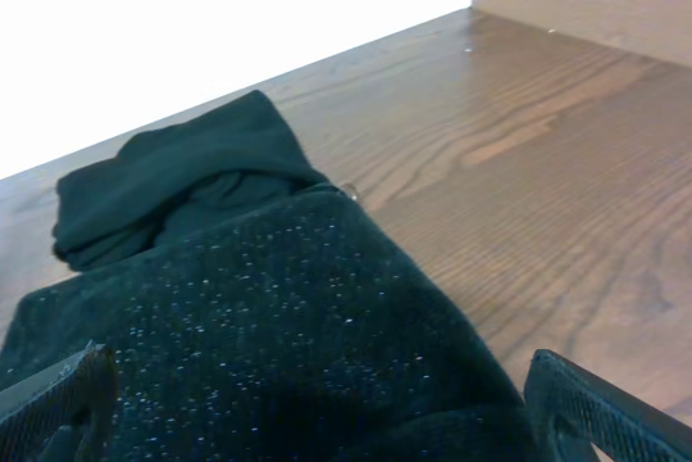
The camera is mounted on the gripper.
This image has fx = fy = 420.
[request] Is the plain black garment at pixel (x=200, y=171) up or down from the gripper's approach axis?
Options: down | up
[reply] down
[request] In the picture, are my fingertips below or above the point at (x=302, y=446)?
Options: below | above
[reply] above
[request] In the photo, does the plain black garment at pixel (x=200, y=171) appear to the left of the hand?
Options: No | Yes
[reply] Yes
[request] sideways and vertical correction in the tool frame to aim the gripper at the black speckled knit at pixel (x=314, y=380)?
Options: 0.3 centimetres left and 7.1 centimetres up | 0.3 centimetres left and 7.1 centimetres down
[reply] 0.3 centimetres left and 7.1 centimetres down
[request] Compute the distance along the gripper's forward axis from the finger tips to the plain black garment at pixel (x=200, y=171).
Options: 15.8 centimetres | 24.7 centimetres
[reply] 24.7 centimetres
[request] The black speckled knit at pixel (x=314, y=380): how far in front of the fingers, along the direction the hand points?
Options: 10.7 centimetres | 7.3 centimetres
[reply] 7.3 centimetres
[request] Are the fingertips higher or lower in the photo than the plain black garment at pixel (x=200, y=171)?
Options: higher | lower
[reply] lower
